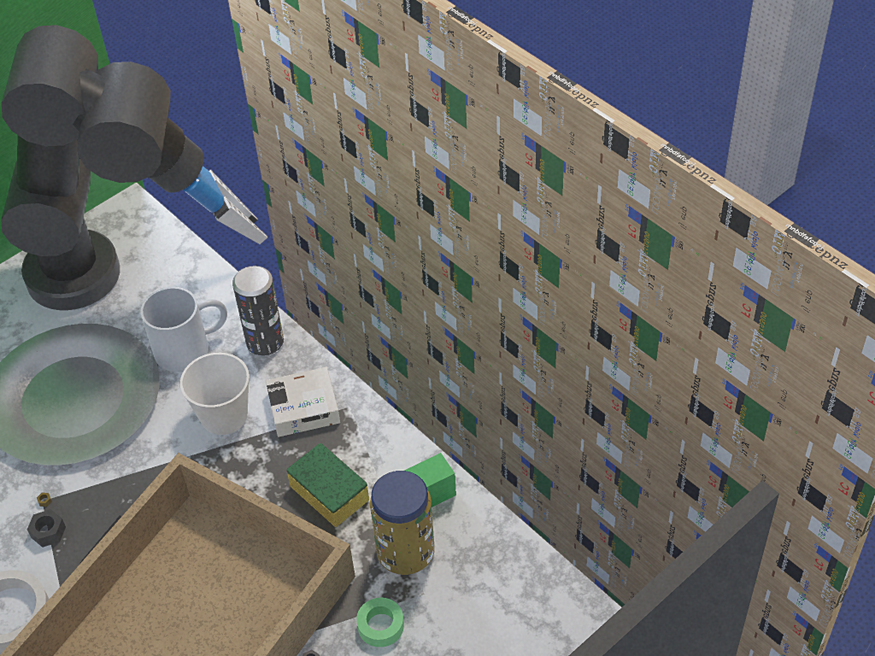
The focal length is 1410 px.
Find the depth of the spot at (397, 225). Use feet.
about 6.9 ft
Please compute the straight-line distance between the jar near (402, 522) and the cup near (216, 388). Use feet.
about 1.3 ft
What is the depth separation between the sponge near (328, 484) and the spot at (345, 353), the farther of the two? Use feet.
about 2.7 ft
In terms of distance to the camera, which is greater: the jar near (402, 522) or the cup near (216, 388)?
the cup
Is it the spot at (768, 359) or the spot at (634, 68) that's farther from the camera?
the spot at (634, 68)
Estimate the camera's range to the spot at (118, 577). Use feet.
about 5.7 ft
